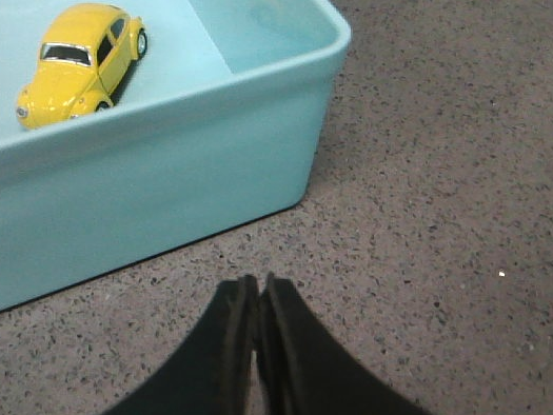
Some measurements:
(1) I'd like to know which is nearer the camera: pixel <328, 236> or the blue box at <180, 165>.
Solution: blue box at <180, 165>
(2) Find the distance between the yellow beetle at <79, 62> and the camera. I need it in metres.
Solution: 0.278
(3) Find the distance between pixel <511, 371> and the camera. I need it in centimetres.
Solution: 22.0
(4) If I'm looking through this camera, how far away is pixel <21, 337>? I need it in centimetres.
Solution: 22.3
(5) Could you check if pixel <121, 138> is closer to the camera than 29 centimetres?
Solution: Yes
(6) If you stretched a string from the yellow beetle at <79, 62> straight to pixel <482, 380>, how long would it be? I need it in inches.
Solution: 9.8
